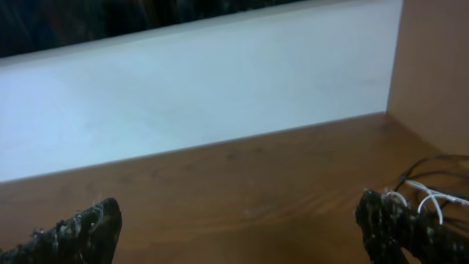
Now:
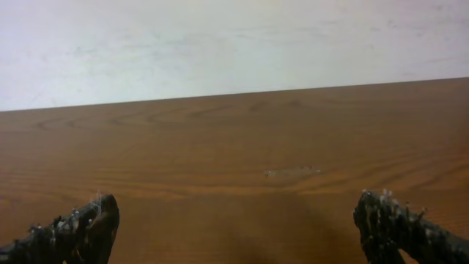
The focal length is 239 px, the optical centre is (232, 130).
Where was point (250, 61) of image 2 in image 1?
[223, 120]
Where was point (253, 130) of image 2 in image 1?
[232, 177]
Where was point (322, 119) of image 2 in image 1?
[278, 163]
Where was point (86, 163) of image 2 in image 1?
hidden
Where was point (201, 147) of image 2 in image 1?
[197, 195]
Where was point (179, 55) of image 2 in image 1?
[169, 121]
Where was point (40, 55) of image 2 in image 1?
[55, 131]
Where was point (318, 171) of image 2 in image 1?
[276, 206]
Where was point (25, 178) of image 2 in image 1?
hidden
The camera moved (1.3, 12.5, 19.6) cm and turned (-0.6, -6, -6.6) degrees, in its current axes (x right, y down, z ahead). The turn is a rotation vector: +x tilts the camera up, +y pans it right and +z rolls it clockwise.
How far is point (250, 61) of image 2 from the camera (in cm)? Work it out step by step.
In image 1: (223, 120)
Lens distortion: small
Corrected for the turn = (223, 120) rotated by (0.6, 6, 6.6) degrees = (249, 118)
Parallax in y = 118 - 61 = 57 px
Pixels from centre = 118 - 130 = -12 px
Depth = (focal length × move down - pixels from centre × move ahead) / parallax = (239 × 12.5 - (-12) × 19.6) / 57 = (2987.5 - (-235.2)) / 57 = 3222.7 / 57 = 56.5 cm
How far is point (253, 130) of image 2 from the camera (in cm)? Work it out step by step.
In image 1: (232, 177)
Lens distortion: small
Corrected for the turn = (232, 177) rotated by (0.6, 6, 6.6) degrees = (252, 176)
Parallax in y = 176 - 130 = 46 px
Pixels from centre = 176 - 130 = 46 px
Depth = (focal length × move down - pixels from centre × move ahead) / parallax = (239 × 12.5 - 46 × 19.6) / 46 = (2987.5 - 901.6) / 46 = 2085.9 / 46 = 45.3 cm
